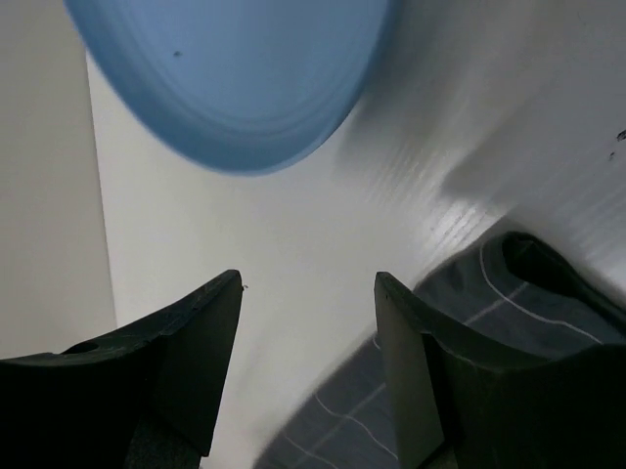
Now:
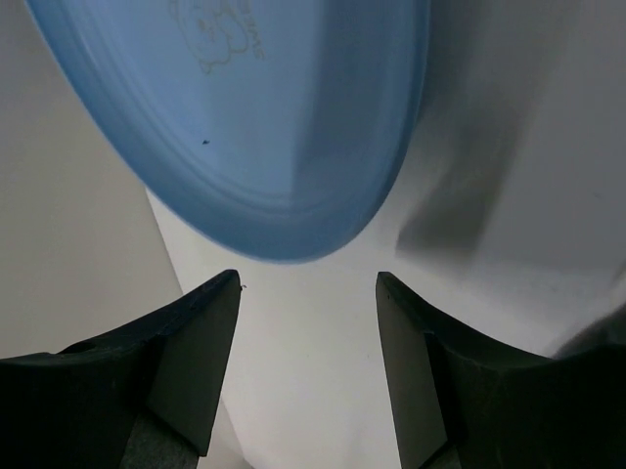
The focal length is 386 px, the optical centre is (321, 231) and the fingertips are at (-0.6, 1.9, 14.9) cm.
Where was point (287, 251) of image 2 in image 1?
[238, 164]
